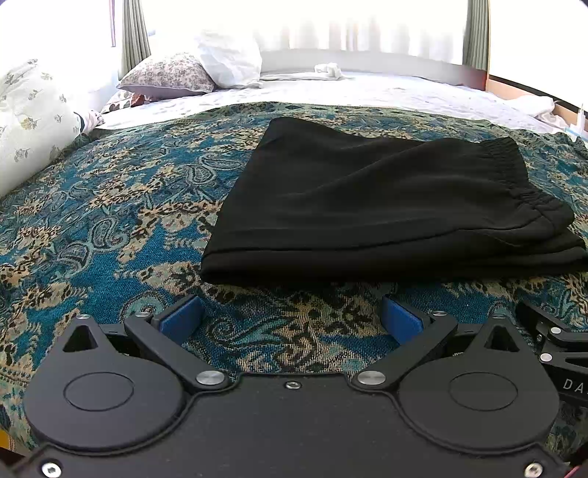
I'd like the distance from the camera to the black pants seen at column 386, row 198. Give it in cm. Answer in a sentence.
The black pants seen at column 386, row 198 lies at roughly 20.5 centimetres from the camera.
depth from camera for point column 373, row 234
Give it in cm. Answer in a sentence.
From where the picture was taken, point column 373, row 234 is about 15.8 centimetres away.
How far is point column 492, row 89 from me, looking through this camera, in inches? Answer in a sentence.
Relative to the camera, point column 492, row 89 sits at a depth of 48.0 inches.
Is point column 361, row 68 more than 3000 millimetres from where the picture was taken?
no
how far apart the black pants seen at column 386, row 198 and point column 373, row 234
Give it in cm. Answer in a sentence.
The direct distance between the black pants seen at column 386, row 198 and point column 373, row 234 works out to 6.0 centimetres.
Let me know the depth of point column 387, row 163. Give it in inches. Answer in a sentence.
From the viewpoint of this photo, point column 387, row 163 is 9.0 inches away.
